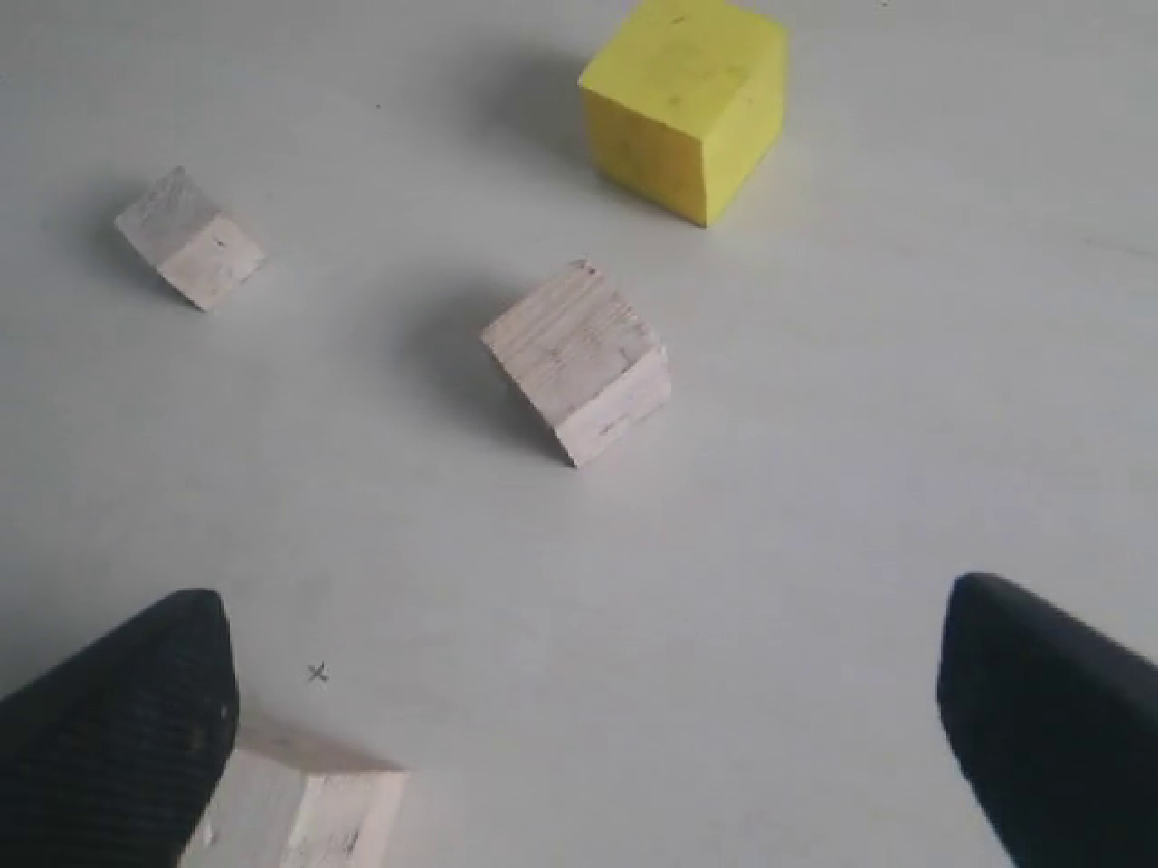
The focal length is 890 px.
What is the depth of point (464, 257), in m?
0.405
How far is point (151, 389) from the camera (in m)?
0.410
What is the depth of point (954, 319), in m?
0.349
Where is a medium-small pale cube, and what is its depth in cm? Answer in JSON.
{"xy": [299, 800], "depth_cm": 24.9}
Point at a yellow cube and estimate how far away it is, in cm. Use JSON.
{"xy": [684, 85], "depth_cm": 34.3}
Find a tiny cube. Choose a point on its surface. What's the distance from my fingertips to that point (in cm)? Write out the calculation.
Where the fingertips would meet: at (587, 649), depth ≈ 12.0 cm
Tiny cube: at (572, 344), depth ≈ 32.1 cm
Forward = object depth - fingertip depth = 32.1 - 12.0 = 20.1 cm
Right of the fingertips ≈ -0.3 cm
Down from the fingertips ≈ -5.3 cm
Distance = sqrt(forward^2 + right^2 + down^2) = sqrt(20.1^2 + (-0.3)^2 + (-5.3)^2) = 20.8 cm
